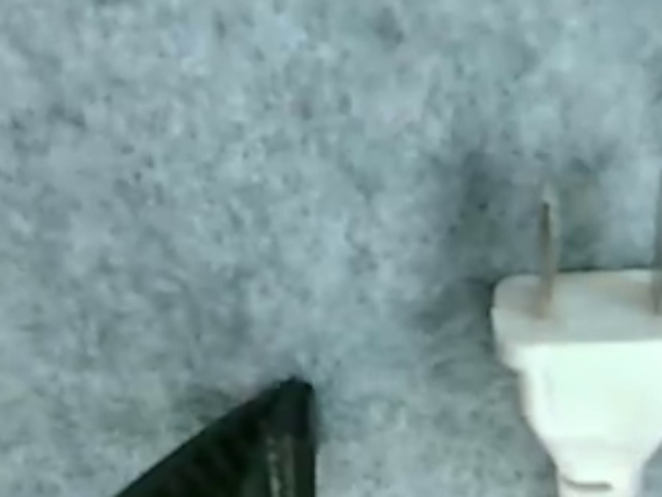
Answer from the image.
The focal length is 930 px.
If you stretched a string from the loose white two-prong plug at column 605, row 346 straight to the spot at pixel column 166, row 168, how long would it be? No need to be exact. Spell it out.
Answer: five centimetres
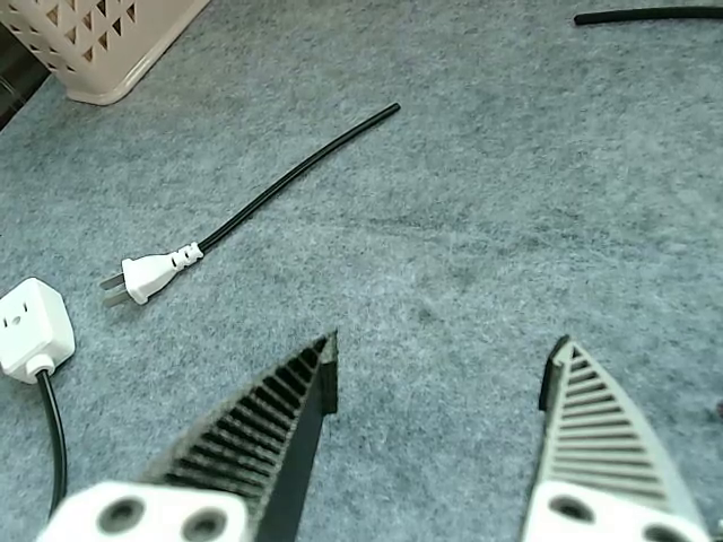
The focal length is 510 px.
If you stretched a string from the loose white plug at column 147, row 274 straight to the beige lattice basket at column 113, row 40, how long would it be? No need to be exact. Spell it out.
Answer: twenty centimetres
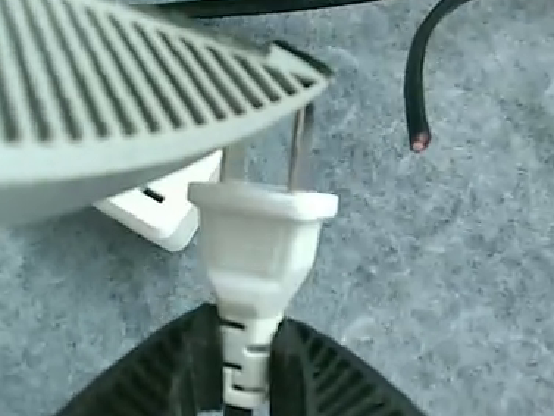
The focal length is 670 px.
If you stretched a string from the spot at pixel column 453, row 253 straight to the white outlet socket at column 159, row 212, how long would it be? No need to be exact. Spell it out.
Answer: nine centimetres
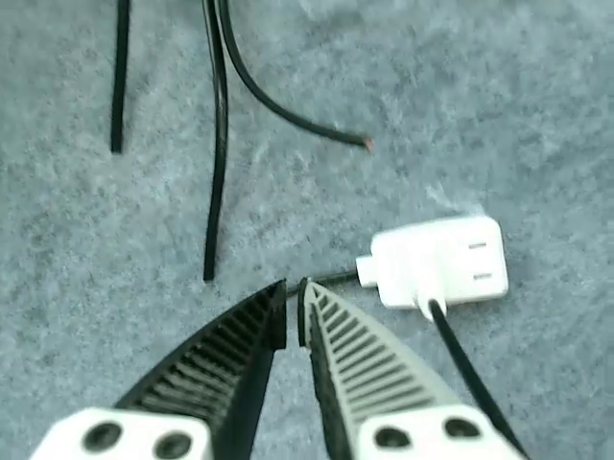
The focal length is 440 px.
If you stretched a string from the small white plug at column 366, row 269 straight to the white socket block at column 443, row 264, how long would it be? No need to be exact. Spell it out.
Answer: three centimetres
